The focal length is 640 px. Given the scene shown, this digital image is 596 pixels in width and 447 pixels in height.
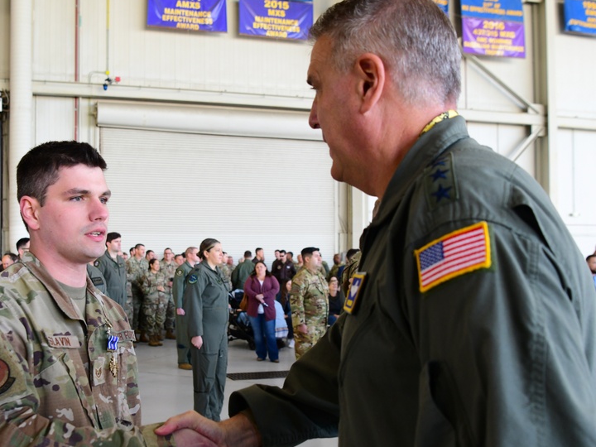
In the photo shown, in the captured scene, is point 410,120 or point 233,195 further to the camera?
point 233,195

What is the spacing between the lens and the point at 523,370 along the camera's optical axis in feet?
2.77

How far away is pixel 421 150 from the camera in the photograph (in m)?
1.18

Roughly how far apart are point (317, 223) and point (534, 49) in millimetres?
7292

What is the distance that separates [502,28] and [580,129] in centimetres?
348

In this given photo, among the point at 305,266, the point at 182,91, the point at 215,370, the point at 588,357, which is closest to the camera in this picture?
the point at 588,357

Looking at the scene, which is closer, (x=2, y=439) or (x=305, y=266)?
(x=2, y=439)

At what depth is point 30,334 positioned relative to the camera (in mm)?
1665

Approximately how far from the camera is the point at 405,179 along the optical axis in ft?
3.88

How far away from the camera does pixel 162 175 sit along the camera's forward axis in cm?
1471

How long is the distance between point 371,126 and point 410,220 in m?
0.30

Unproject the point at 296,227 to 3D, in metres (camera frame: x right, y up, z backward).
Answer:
(-0.04, -0.09, -15.73)

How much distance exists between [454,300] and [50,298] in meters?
1.32

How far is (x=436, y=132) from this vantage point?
3.91 feet

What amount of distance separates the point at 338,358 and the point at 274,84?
14.0 meters

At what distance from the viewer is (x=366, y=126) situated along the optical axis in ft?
4.10

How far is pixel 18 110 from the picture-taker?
13095mm

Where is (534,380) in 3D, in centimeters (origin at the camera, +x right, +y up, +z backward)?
(31, -21, -84)

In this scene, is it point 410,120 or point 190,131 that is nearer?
point 410,120

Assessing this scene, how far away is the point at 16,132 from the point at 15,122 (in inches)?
9.1

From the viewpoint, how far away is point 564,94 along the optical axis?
17.2 metres

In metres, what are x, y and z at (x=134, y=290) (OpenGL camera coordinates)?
(-3.26, -1.33, -12.52)

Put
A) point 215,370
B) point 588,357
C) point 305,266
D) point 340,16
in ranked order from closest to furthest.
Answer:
point 588,357 → point 340,16 → point 215,370 → point 305,266
